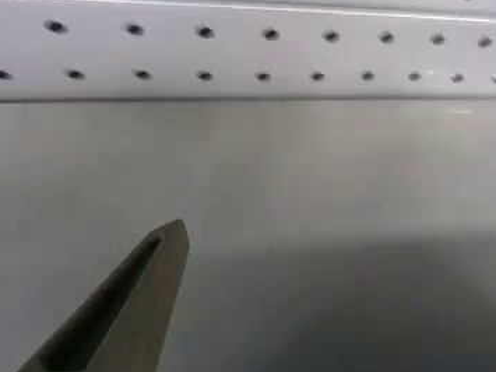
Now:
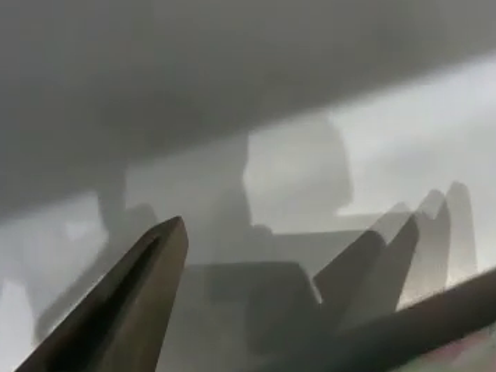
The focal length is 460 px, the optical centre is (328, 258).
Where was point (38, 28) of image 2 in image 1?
[0, 341]
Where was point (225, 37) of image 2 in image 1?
out of view
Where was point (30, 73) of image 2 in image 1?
out of view
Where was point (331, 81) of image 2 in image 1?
out of view
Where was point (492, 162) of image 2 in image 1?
out of view
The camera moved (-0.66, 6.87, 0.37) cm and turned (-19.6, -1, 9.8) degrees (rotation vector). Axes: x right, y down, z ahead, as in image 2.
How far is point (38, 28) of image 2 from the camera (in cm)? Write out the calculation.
Same point in image 1: (0, 341)
Lens distortion: small
Without the rotation = (0, 341) rotated by (19.6, 1, -9.8) degrees = (24, 235)
Shift in y = 235 − 28 = 207 px
Pixels from centre = 235 − 258 = -23 px
Depth = (focal length × move down − pixels from centre × move ahead) ÷ shift = (460 × 6.87 − (-23) × 0.37) ÷ 207 = (3160.2 − (-8.51)) ÷ 207 = 3168.71 ÷ 207 = 15.3 cm
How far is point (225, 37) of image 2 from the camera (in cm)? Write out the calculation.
Same point in image 1: out of view, so can't triangulate
Depth by eye ≈ 15.9 cm
